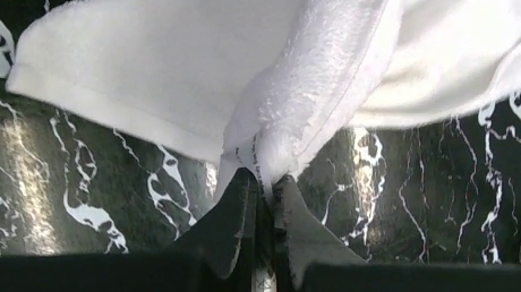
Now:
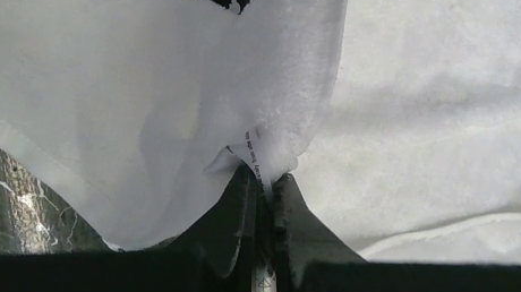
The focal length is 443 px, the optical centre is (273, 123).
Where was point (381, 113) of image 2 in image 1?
hidden
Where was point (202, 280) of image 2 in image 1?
on the gripper
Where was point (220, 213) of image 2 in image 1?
on the gripper
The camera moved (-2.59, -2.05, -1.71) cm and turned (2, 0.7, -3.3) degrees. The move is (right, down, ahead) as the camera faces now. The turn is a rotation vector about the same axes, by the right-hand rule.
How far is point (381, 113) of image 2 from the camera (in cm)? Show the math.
Match in image 1: hidden, so can't triangulate
Estimated depth ≈ 35.9 cm
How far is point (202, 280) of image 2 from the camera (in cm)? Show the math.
Match in image 1: it moves with the camera, so can't triangulate
Estimated depth ≈ 4.2 cm
